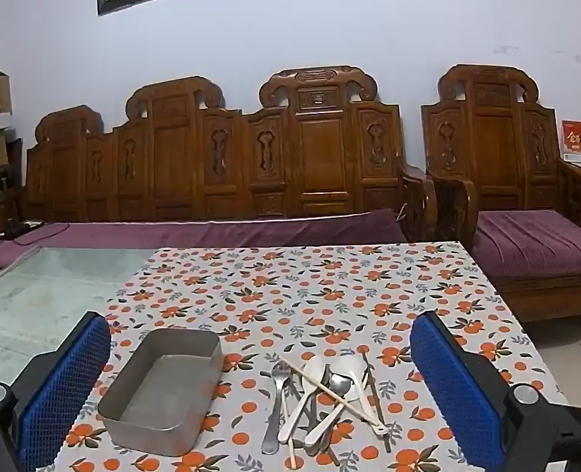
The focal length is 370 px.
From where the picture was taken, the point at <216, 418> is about 43.8 cm away.
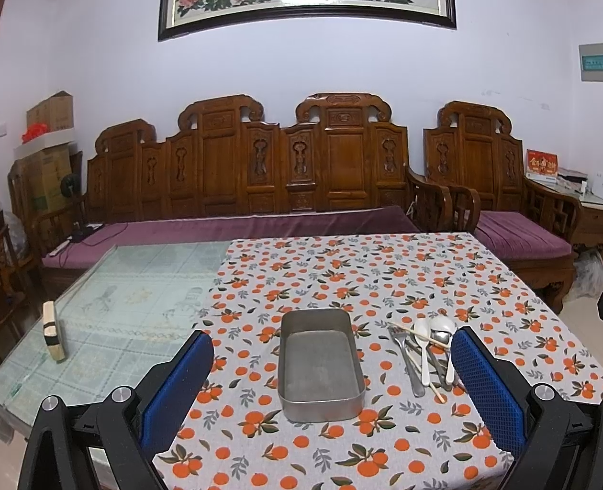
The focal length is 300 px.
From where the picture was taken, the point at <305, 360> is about 48.1 cm away.
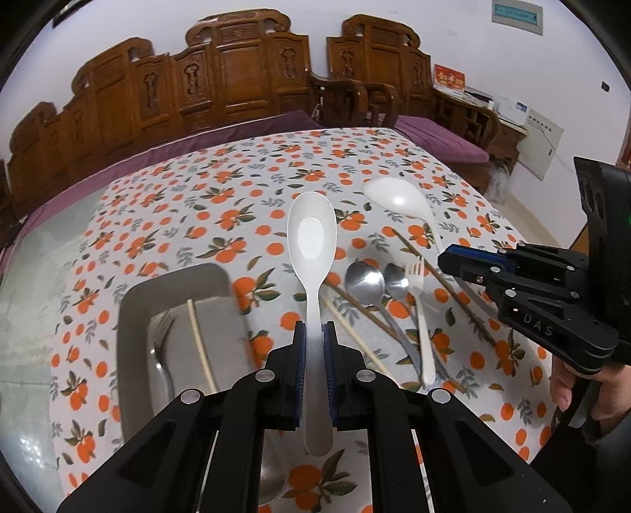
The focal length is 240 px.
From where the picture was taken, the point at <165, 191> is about 39.9 cm away.
